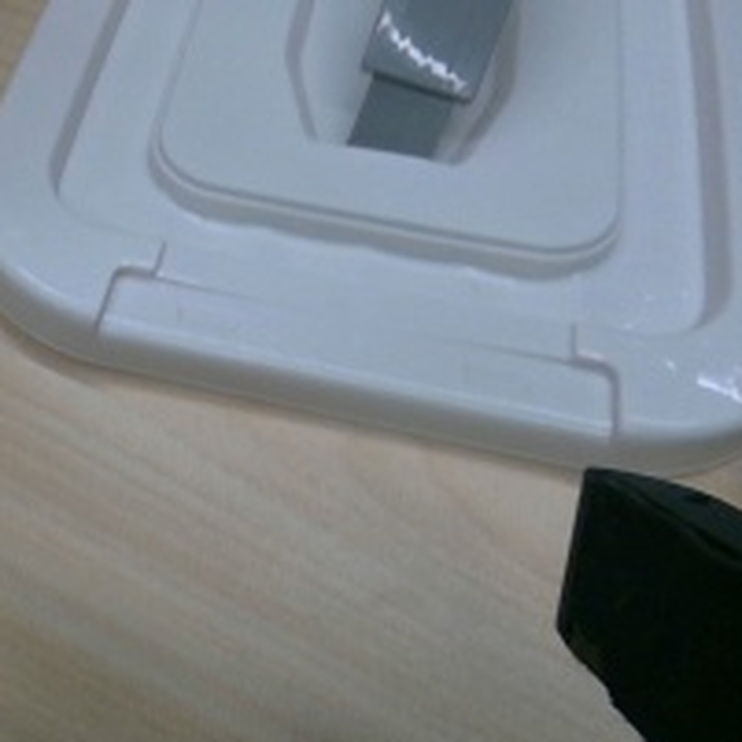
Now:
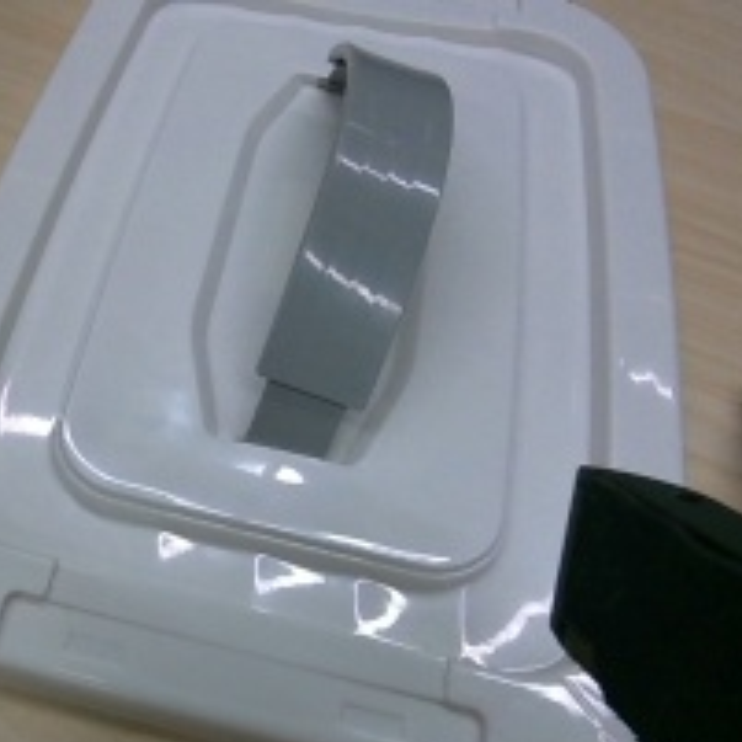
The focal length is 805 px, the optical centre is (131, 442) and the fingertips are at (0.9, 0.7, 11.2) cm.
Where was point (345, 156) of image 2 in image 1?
out of view
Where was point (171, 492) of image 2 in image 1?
[272, 189]
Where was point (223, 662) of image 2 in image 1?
[338, 329]
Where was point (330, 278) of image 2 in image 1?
out of view
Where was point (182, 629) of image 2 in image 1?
[293, 303]
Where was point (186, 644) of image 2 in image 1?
[299, 314]
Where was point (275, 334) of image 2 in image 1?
[376, 34]
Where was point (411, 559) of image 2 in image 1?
[527, 242]
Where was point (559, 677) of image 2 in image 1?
[694, 339]
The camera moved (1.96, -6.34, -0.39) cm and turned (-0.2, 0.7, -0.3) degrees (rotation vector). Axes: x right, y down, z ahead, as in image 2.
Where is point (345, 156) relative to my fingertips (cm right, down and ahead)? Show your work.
Same point in image 1: out of view, so can't triangulate
Depth by eye ≈ 17.5 cm
Right of the camera = (x - centre x) · depth / focal length = (345 - 131) · 17.5 / 805 = 4.7 cm
Down from the camera = (y - centre y) · depth / focal length = (156 - 442) · 17.5 / 805 = -6.2 cm
Offset = (right, down, depth) - fingertips = (4.7, -6.2, 17.5) - (0.9, 0.7, 11.2) = (3.8, -6.9, 6.3) cm
Between the fingers? no
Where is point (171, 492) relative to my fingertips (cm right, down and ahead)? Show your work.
Same point in image 1: (272, 189)
Lens distortion: small
Corrected for the turn = (272, 189) rotated by (0.2, -0.7, 0.3) degrees = (263, 187)
Parallax in y = 187 - 492 = -305 px
Pixels from centre = 187 - 442 = -255 px
Depth = (focal length · move down - pixels from centre · move ahead) / parallax = (805 · (-6.34) - (-255) · (-0.39)) / (-305) = (-5103.7 - 99.45) / (-305) = -5203.15 / (-305) = 17.1 cm
Right of the camera = (x - centre x) · depth / focal length = (171 - 131) · 17.1 / 805 = 0.8 cm
Down from the camera = (y - centre y) · depth / focal length = (492 - 442) · 17.1 / 805 = 1.1 cm
Offset = (right, down, depth) - fingertips = (0.8, 1.1, 17.1) - (0.9, 0.7, 11.2) = (-0.1, 0.4, 5.9) cm
Between the fingers? no
